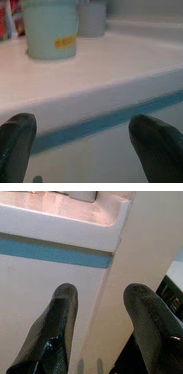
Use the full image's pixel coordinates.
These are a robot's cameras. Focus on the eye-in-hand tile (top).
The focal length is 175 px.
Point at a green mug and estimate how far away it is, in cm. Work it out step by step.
Position in the image: (51, 29)
Opposite edges: (25, 30), (77, 30)
Span in pixels = 77 − 25 = 52 px
Actual span ≈ 7.9 cm
Depth = focal length × actual span ÷ span in pixels = 175 × 7.9 ÷ 52 = 26.6 cm
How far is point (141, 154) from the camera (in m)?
0.09
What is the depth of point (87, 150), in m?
0.23
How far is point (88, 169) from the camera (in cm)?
25.3
